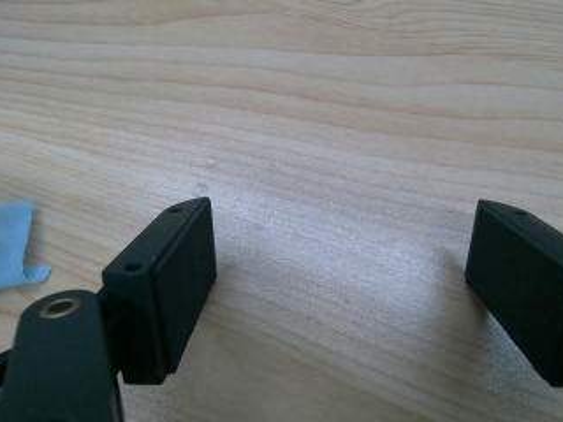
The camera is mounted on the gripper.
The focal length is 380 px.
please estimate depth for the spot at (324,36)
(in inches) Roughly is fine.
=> 6
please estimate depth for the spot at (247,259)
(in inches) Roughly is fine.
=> 4
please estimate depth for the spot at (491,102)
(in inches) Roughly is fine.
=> 5
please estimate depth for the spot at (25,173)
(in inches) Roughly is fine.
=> 5
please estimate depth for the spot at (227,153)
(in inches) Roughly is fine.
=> 5
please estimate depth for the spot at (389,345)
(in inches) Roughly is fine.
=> 4
